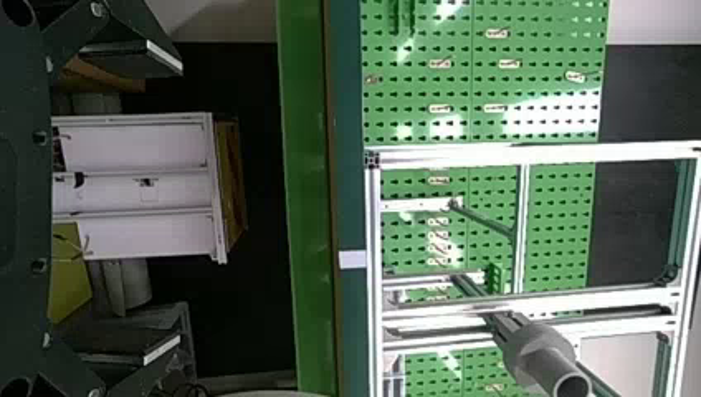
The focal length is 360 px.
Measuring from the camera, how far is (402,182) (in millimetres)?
1262

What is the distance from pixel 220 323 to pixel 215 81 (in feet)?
2.87

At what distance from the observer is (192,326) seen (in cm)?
132.6

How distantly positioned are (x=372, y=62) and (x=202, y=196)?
709mm

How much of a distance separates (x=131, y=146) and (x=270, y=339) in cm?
89.3

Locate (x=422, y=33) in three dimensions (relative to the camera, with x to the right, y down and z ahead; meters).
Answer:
(0.245, -0.561, 1.192)

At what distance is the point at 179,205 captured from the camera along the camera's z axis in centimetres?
85.0

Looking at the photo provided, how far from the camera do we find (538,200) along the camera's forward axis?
132.4cm

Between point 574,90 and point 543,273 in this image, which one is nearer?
point 574,90

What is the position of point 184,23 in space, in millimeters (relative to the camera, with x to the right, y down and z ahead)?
(-558, -598, 1195)

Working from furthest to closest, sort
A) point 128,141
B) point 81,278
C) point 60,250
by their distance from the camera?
point 81,278, point 60,250, point 128,141

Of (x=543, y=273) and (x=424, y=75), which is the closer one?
(x=424, y=75)

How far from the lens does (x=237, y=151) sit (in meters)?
1.02

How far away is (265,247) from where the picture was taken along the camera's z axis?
1.30 m

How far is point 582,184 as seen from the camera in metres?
1.33

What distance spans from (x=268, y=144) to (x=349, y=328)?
0.96m

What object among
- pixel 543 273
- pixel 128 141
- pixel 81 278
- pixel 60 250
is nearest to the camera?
pixel 128 141

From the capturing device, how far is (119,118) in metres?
0.80

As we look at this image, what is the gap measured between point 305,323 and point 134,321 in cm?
86.6

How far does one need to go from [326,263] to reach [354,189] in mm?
184

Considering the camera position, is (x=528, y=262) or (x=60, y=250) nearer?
(x=60, y=250)

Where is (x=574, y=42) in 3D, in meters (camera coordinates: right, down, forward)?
(0.795, -0.561, 1.248)

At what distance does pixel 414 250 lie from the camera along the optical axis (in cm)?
130.5
